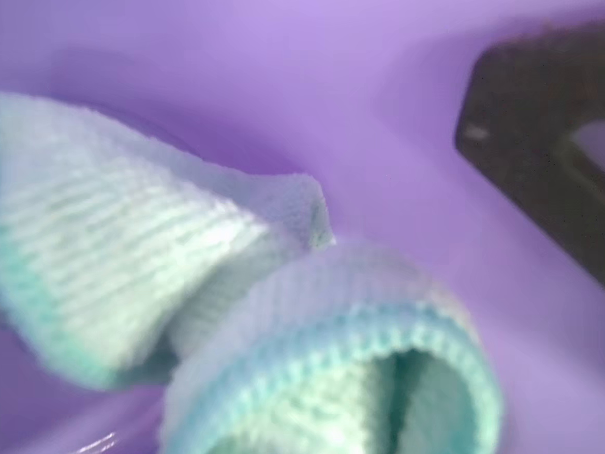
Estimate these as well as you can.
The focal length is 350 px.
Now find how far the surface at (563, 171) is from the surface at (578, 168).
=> approximately 0.2cm
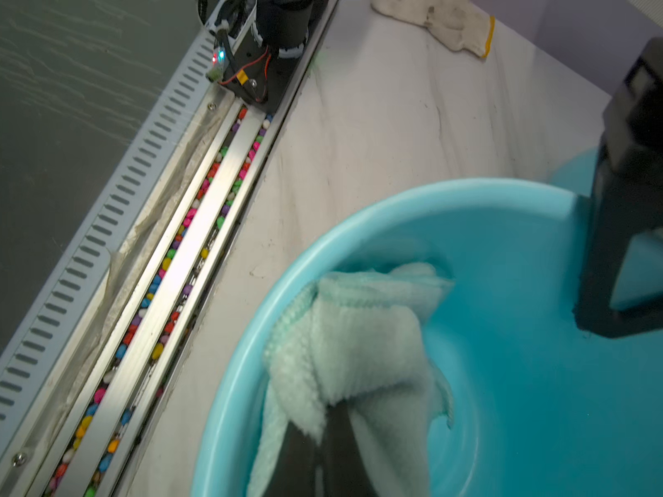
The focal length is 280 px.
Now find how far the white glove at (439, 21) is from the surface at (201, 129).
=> approximately 40.9cm
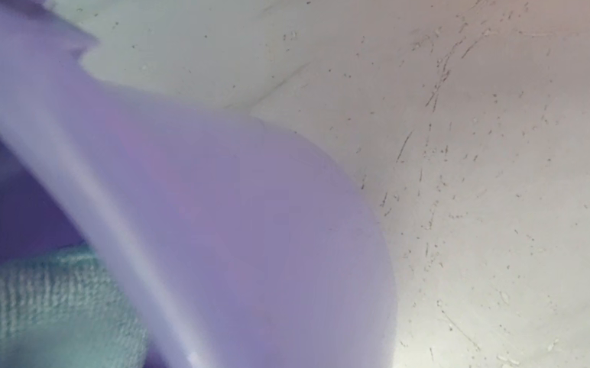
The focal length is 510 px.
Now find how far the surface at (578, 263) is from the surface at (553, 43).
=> approximately 12.0cm
